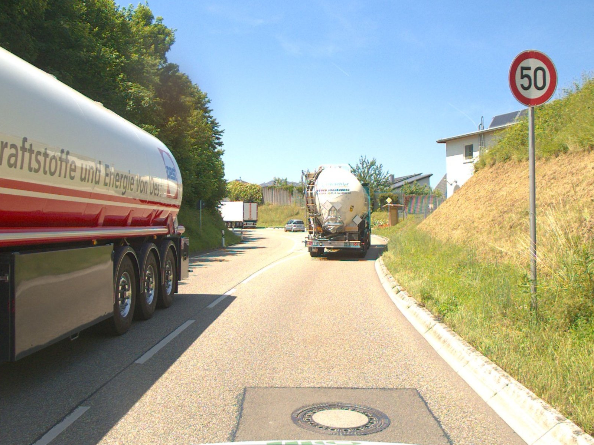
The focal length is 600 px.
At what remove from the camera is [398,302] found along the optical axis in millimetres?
11284

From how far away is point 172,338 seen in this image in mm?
7895

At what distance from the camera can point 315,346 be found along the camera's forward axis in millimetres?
7428

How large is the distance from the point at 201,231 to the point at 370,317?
30.6 metres

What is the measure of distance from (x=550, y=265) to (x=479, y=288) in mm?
4099

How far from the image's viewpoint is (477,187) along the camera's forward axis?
84.9 feet

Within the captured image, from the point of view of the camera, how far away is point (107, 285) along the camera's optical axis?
282 inches

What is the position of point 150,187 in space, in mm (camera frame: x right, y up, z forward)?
(-2323, 533, 9485)

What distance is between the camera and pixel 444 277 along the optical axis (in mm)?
13268

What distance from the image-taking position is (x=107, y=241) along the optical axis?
309 inches

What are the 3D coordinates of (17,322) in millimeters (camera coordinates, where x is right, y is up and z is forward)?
(-2530, -864, 5363)

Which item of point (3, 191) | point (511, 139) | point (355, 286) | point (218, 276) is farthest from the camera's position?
point (511, 139)

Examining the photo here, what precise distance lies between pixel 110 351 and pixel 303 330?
9.16 feet

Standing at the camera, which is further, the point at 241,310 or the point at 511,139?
the point at 511,139

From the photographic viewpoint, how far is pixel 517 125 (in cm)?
2653

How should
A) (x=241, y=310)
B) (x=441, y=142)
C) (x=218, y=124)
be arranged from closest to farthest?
(x=241, y=310) < (x=441, y=142) < (x=218, y=124)

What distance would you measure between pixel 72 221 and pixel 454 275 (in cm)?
829

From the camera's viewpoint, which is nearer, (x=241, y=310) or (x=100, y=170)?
(x=100, y=170)

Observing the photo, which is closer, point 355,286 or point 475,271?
point 475,271

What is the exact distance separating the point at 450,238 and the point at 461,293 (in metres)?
9.49

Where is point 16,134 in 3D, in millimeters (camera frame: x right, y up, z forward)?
(-2410, 719, 5088)

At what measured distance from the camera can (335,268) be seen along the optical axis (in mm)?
20526

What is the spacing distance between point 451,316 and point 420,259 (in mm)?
11439
